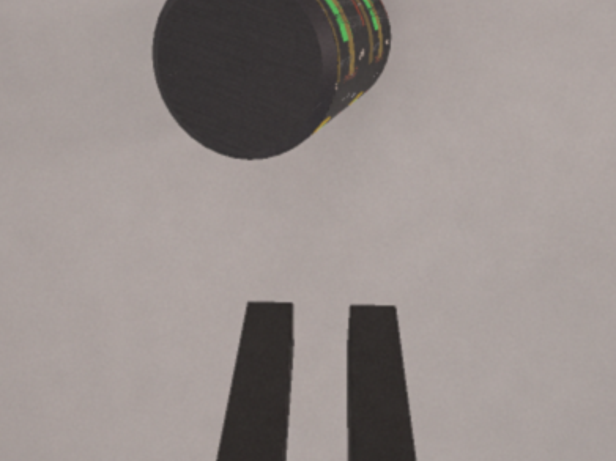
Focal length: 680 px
What depth does the camera see the can at pixel (267, 52) at?
Options: 2.8 inches | 4.9 inches | 15.3 inches | 8.7 inches
8.7 inches
How far is the spot at (21, 170) from where the picture was taken?
Options: 16.1 inches | 4.1 inches | 2.0 inches | 8.1 inches
16.1 inches
Compute the depth of the spot at (2, 342) in camera coordinates.
Options: 28.6 inches | 18.1 inches
18.1 inches
